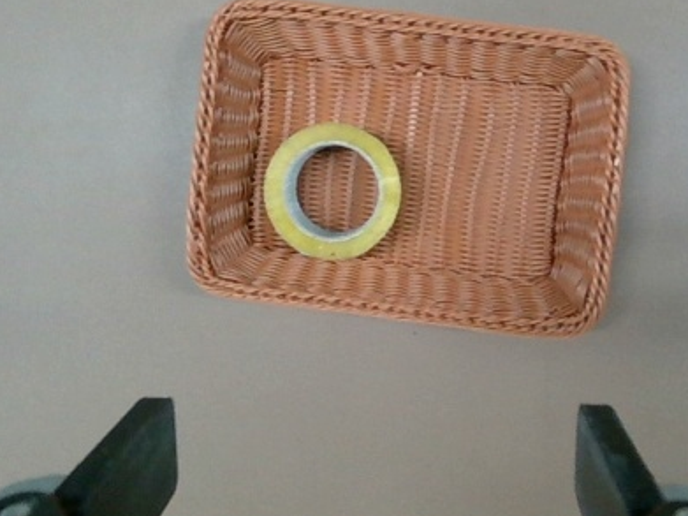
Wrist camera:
> Looking at a transparency of this image from the side where it reads correctly, is the brown basket @ (498, 122) to the left or right?
right
> Would it be wrong to call the tape the smaller one compared with the brown basket @ (498, 122)?
no
